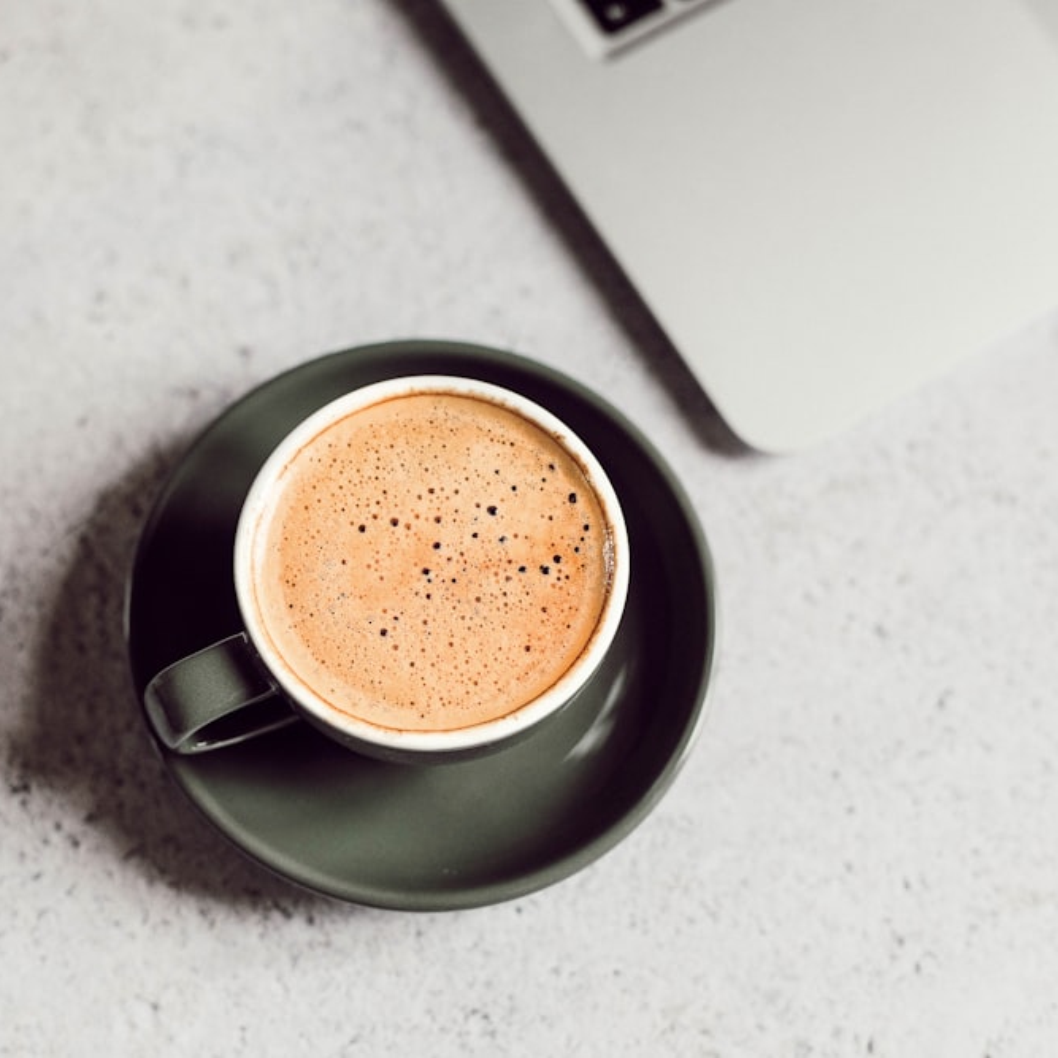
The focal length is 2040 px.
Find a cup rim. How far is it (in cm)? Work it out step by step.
Pixel: (443, 736)
Endpoints: (287, 435), (560, 708)
Span in pixels = √((560 - 287)² + (708 - 435)²) = 386 px
True span ≈ 8.8 cm
Depth = focal length × true span / span in pixels = 2040 × 8.8 / 386 = 46.5 cm
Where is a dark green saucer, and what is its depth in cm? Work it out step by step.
Pixel: (432, 803)
Endpoints: (137, 555), (674, 770)
Span in pixels = √((674 - 137)² + (770 - 555)²) = 578 px
True span ≈ 14.1 cm
Depth = focal length × true span / span in pixels = 2040 × 14.1 / 578 = 49.8 cm
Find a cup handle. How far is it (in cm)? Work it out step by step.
Pixel: (214, 698)
Endpoints: (145, 711), (276, 687)
Span in pixels = √((276 - 145)² + (711 - 687)²) = 133 px
True span ≈ 3.0 cm
Depth = focal length × true span / span in pixels = 2040 × 3.0 / 133 = 46.0 cm
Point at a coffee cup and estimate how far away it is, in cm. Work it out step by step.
Pixel: (410, 579)
Endpoints: (157, 727), (600, 470)
Span in pixels = √((600 - 157)² + (727 - 470)²) = 512 px
True span ≈ 11.9 cm
Depth = focal length × true span / span in pixels = 2040 × 11.9 / 512 = 47.4 cm
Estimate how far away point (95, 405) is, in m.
0.539
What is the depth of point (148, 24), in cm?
56.0
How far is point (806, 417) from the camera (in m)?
0.518
